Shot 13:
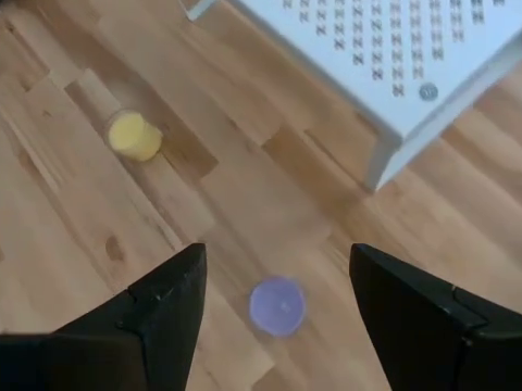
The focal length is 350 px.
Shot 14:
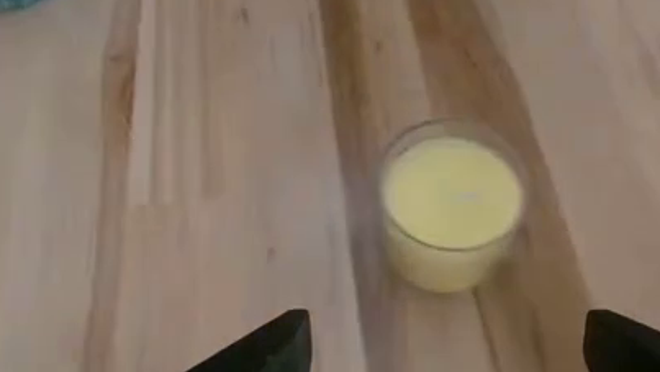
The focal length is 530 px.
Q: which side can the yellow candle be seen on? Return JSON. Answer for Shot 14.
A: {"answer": "right"}
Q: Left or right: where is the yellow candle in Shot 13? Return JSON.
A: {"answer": "left"}
